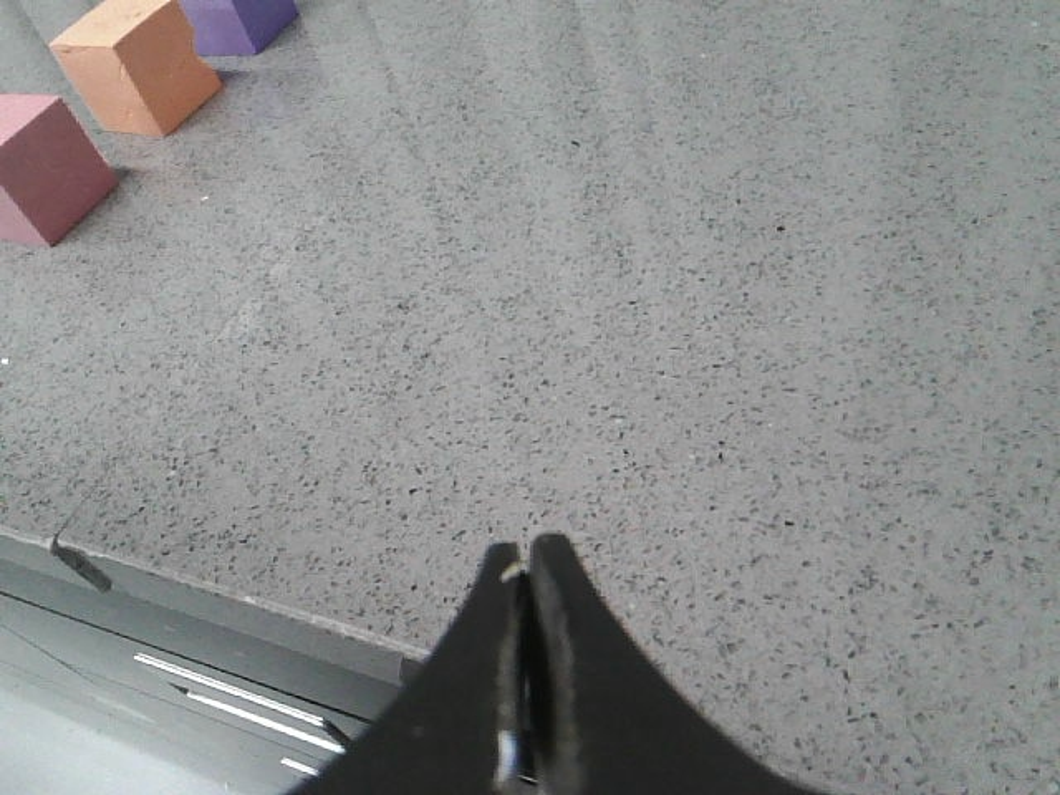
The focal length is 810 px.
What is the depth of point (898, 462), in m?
0.267
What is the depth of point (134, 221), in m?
0.468
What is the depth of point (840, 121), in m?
0.392
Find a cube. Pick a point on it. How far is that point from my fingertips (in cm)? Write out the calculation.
Where the fingertips would meet: at (545, 602), depth ≈ 11.7 cm
Cube: at (126, 57), depth ≈ 49.2 cm
Forward = object depth − fingertip depth = 49.2 − 11.7 = 37.5 cm
Right of the fingertips ≈ -24.1 cm
Down from the fingertips ≈ -22.4 cm
Straight-line distance = √(forward² + right² + down²) = √(37.5² + (-24.1)² + (-22.4)²) = 49.9 cm
